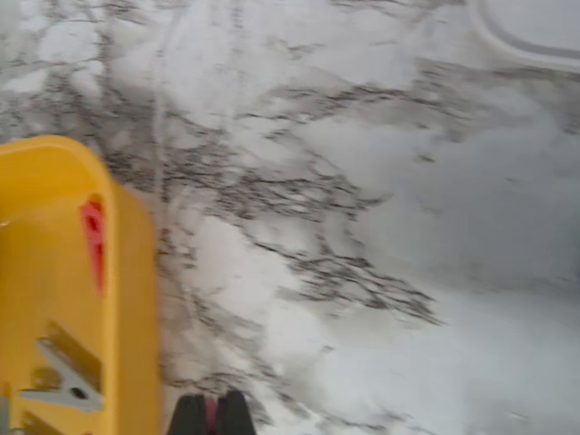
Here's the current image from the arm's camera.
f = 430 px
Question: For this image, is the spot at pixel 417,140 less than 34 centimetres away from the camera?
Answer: Yes

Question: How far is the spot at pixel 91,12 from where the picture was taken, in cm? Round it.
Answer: 29 centimetres

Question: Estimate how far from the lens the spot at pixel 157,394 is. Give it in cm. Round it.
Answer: 22 centimetres

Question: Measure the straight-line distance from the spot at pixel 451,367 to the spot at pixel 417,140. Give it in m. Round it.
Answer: 0.10 metres

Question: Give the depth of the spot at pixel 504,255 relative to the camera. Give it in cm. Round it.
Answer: 21 centimetres

